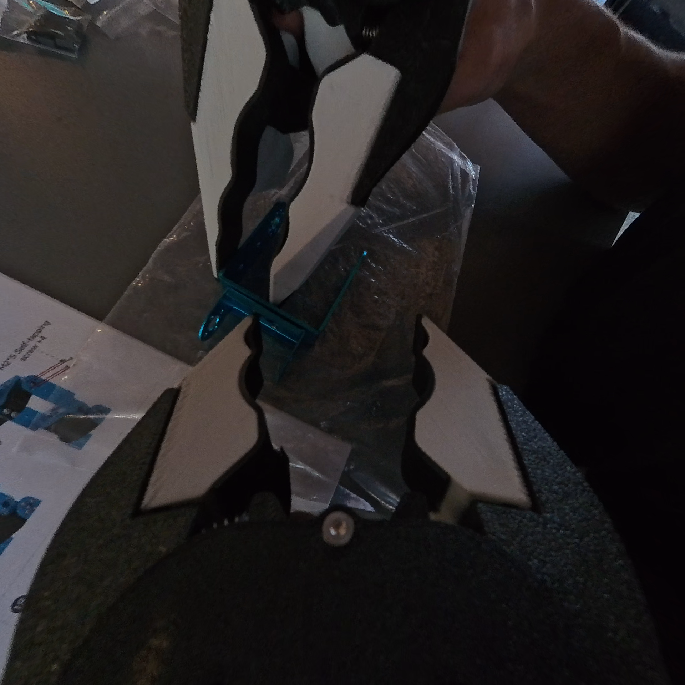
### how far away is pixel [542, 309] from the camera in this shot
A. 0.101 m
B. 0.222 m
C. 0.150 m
B

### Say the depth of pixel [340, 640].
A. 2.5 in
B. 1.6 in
B

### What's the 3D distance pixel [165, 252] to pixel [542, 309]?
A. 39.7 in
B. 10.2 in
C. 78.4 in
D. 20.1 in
B

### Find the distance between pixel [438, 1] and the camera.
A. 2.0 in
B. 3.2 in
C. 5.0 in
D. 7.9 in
B

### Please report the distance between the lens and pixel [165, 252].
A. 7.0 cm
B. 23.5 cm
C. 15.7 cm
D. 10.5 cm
C

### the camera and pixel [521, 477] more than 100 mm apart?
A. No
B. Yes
A

